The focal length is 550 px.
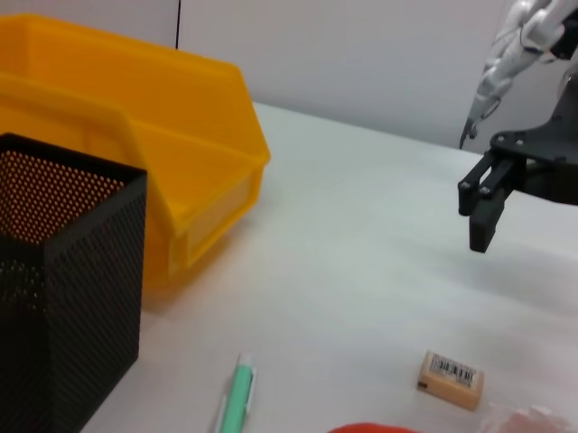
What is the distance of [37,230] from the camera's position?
272mm

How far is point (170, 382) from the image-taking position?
281mm

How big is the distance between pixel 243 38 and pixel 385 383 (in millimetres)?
541

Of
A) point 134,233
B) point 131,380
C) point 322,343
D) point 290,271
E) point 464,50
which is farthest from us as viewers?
point 464,50

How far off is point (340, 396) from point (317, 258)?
5.34 inches

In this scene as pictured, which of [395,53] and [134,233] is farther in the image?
[395,53]

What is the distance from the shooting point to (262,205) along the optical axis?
475 millimetres

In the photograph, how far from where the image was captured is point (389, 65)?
0.703 meters

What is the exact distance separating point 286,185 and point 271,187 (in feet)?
0.056

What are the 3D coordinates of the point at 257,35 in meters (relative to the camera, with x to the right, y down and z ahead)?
(-0.032, -0.238, 0.716)

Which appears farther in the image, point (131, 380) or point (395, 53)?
point (395, 53)

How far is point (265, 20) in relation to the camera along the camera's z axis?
706 mm

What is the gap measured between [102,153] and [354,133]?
44.3 centimetres

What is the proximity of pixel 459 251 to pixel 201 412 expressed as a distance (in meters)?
0.271

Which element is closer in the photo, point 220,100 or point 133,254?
point 133,254

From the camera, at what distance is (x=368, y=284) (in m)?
0.389

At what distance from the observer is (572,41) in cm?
171.8

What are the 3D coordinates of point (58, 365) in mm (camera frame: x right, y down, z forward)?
(-86, 56, 213)

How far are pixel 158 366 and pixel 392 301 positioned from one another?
16.5 centimetres

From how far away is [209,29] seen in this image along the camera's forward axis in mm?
724

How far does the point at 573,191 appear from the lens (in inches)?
11.84

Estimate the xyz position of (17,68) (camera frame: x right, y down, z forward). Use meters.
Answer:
(-0.204, -0.116, 0.427)

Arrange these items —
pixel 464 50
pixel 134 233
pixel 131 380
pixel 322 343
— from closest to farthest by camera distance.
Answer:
1. pixel 134 233
2. pixel 131 380
3. pixel 322 343
4. pixel 464 50
